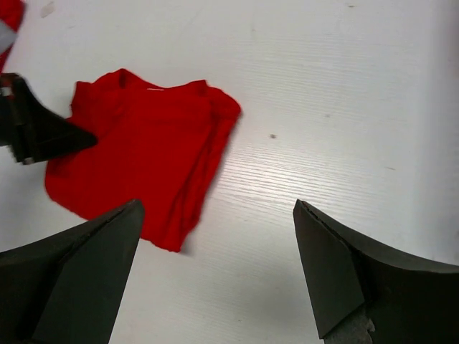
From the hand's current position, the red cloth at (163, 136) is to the left.
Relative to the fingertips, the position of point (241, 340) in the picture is lower.
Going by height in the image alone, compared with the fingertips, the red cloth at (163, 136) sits higher.
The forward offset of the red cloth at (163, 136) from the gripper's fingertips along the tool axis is 0.198 meters.
